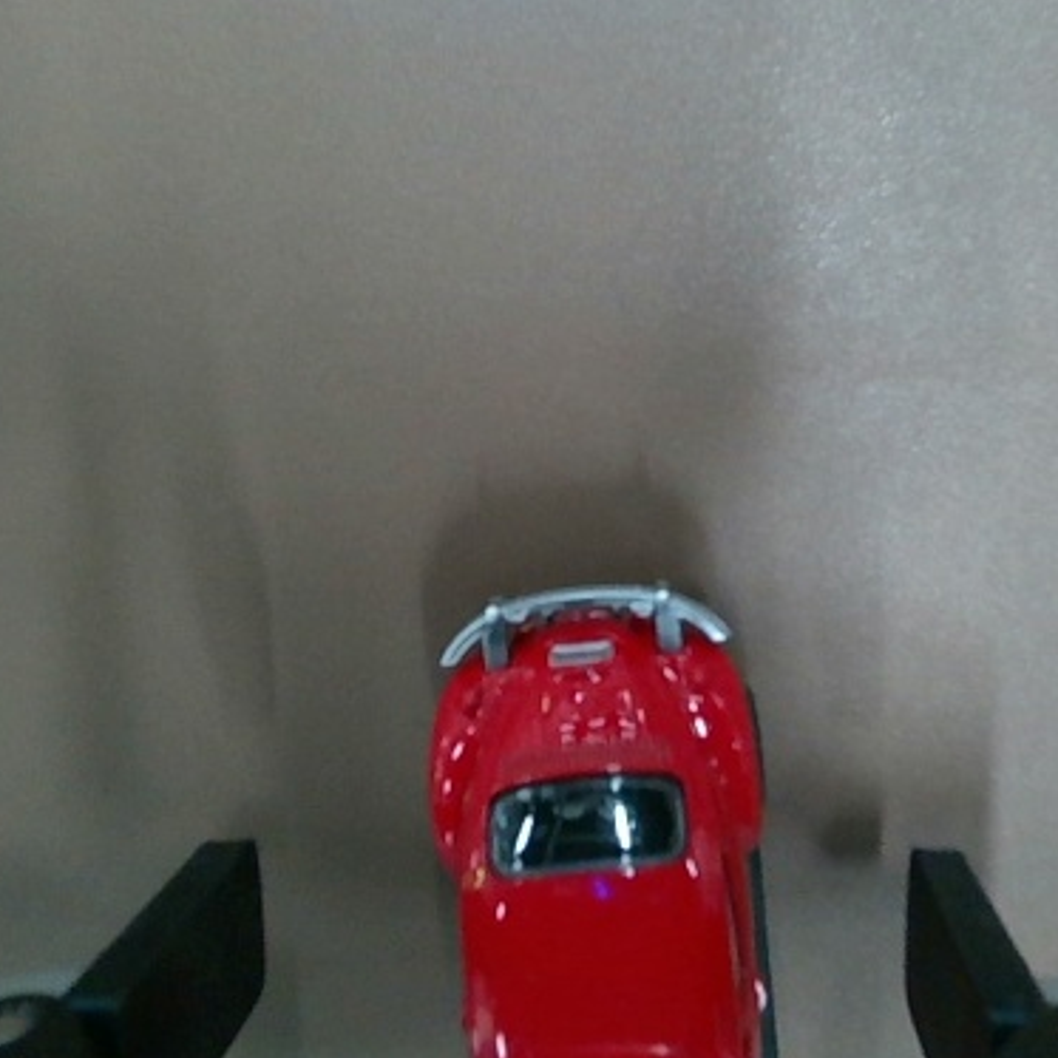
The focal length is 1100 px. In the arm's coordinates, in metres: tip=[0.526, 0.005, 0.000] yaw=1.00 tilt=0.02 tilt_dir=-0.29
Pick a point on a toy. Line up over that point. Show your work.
Toy: at (605, 903)
Going straight down, the gripper lands at: (595, 877)
Offset right in the image ≈ 0.004 m
Offset up in the image ≈ 0.014 m (measured in the arm's xy plane; from this camera angle, the point appears below the landing spot)
Image right, in the arm's axes = (cos(yaw), sin(yaw)) = (cos(1.00), sin(1.00)) = (0.540, 0.841)
Image up, in the arm's axes = (-sin(yaw), cos(yaw)) = (-0.841, 0.540)
Move = offset right × image right + offset up × image up = 0.004 × (0.540, 0.841) + 0.014 × (-0.841, 0.540) = (-0.010, 0.011) m
Goal = tip + move = (0.526, 0.005) + (-0.010, 0.011) = (0.516, 0.016) m
Distance to move = √((-0.010)² + 0.011²) = 0.015 m
Lined up before the move (within 0.02 m)? 0.015 < 0.02, so yes
